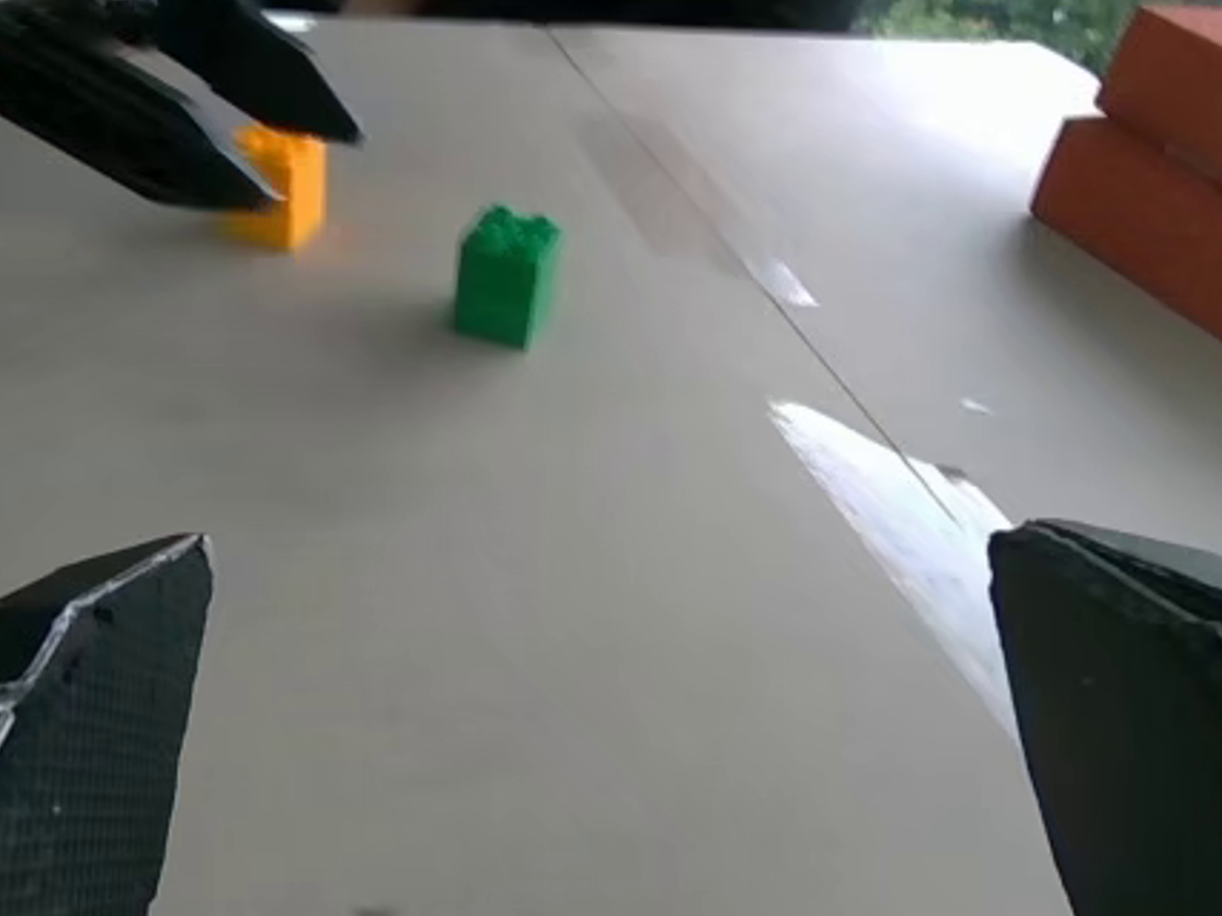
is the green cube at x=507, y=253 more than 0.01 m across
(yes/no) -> Yes
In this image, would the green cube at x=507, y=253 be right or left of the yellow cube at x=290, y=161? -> Right
